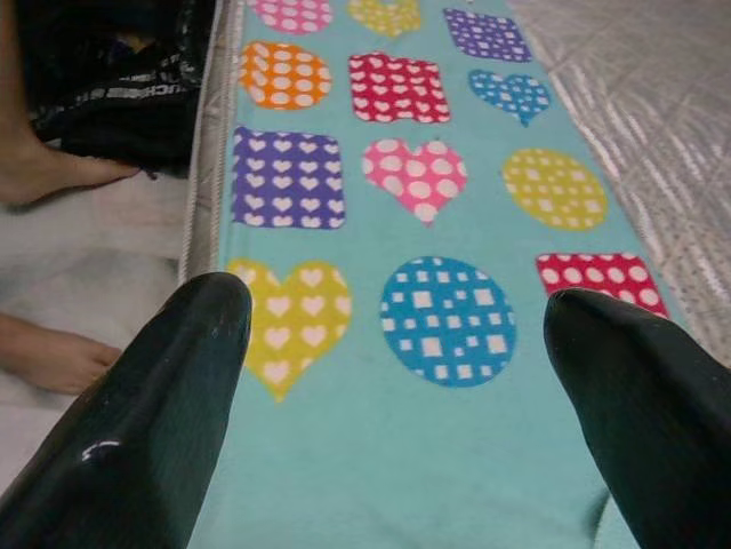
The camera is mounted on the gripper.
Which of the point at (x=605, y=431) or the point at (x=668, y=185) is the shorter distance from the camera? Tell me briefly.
Looks like the point at (x=605, y=431).
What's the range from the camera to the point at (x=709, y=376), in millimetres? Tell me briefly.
I'd say 64 mm.
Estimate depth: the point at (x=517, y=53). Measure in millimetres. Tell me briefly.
About 739 mm.
